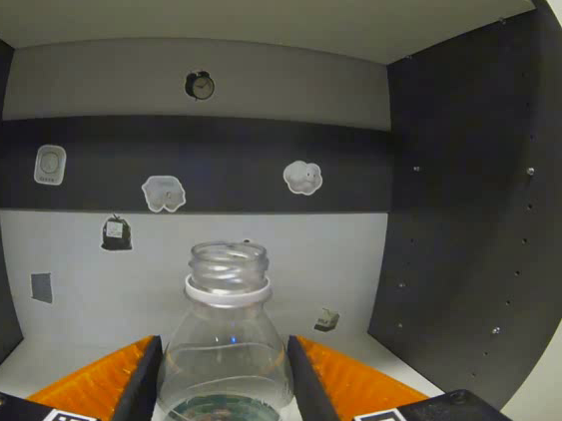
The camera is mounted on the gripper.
Which one is less deep in the scene, the surface at <337, 122> or the surface at <306, 13>? the surface at <306, 13>
Quick one: the surface at <413, 93> or the surface at <65, 76>, which is farther out from the camera? the surface at <413, 93>
Compute the depth of the surface at <222, 39> in camera coordinates. (Unit: inches) 12.0 inches
Camera-to-surface at <480, 184> range? (Unit: inches) 10.0 inches
Give me the range from the camera to the surface at <99, 138>. (Unit: inches) 11.3 inches
Estimate the distance that separates the surface at <413, 93> and the surface at <306, 13>. (Unit: inches) 6.6 inches
